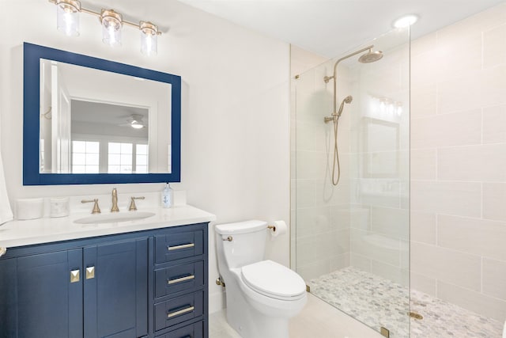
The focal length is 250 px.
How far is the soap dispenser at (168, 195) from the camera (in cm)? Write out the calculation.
Endpoints: (167, 182), (167, 208)
True size ≈ 17.9 cm
Apparent size = 208 - 182 = 26 px
Distance from the camera = focal length × true size / apparent size = 250 × 17.9 / 26 = 172.1 cm
